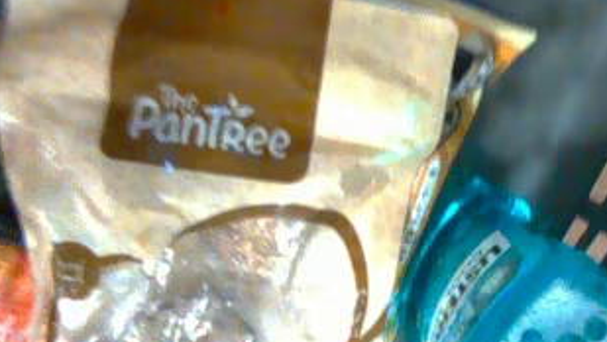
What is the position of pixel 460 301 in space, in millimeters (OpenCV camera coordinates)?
(47, 39, 187)

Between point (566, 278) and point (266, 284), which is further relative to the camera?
point (266, 284)

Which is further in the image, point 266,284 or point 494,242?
point 266,284

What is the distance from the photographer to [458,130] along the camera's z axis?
24.4 cm

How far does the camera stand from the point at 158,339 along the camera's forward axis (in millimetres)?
259

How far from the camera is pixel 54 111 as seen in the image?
23.7 cm

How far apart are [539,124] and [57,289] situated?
20.7 cm

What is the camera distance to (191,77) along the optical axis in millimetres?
226

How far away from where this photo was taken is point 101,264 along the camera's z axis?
254 mm

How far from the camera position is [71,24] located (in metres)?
0.234

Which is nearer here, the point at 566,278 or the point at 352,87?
the point at 566,278

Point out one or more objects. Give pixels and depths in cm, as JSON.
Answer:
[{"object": "PanTree snack bag", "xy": [228, 199], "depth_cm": 23.0}]

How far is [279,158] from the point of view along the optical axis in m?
0.226

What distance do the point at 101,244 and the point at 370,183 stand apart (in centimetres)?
10.0

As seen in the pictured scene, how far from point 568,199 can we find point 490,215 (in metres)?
0.055

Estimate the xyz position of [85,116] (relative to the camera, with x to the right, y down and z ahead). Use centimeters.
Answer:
(-7.2, -1.8, 23.4)

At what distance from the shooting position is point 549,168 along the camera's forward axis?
274 mm

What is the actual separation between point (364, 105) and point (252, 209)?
0.053 metres
